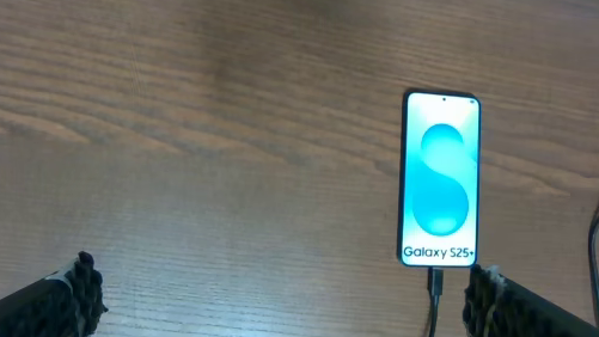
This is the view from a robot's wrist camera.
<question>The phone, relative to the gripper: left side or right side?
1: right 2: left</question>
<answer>1: right</answer>
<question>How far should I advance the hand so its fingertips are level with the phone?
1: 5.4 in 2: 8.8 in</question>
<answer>2: 8.8 in</answer>
